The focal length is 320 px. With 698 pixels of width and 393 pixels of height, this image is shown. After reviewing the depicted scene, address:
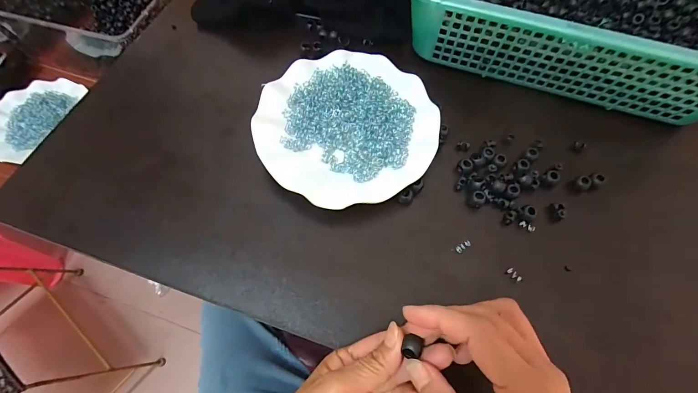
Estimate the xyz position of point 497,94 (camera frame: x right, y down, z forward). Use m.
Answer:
(0.187, -0.129, 0.410)

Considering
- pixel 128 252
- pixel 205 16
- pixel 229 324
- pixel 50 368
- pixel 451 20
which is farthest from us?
pixel 50 368

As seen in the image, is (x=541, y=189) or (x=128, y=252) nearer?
(x=128, y=252)

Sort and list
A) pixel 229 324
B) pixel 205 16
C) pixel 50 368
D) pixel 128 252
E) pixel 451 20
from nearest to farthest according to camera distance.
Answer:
pixel 128 252 → pixel 451 20 → pixel 205 16 → pixel 229 324 → pixel 50 368

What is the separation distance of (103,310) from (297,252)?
943 millimetres

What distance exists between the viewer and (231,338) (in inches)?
17.82

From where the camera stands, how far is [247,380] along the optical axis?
0.44 m

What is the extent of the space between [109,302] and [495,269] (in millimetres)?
1073

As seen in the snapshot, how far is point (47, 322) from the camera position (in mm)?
867

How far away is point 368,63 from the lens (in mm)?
365

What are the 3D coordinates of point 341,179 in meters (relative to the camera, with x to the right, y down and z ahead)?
(-0.007, -0.016, 0.315)

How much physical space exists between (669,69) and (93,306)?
49.69 inches

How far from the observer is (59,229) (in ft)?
0.97

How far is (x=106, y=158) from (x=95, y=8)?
0.60 meters

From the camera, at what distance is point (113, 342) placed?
2.946 ft

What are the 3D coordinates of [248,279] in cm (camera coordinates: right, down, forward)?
(-8.8, 7.2, 28.5)

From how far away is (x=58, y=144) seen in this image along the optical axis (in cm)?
33.7

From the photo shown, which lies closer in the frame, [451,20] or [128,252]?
[128,252]

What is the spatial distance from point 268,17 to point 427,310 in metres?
0.39

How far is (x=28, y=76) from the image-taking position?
63.6 cm

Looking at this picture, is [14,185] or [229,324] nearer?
[14,185]

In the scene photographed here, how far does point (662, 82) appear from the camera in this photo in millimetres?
308

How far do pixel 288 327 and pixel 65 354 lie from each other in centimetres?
96.8
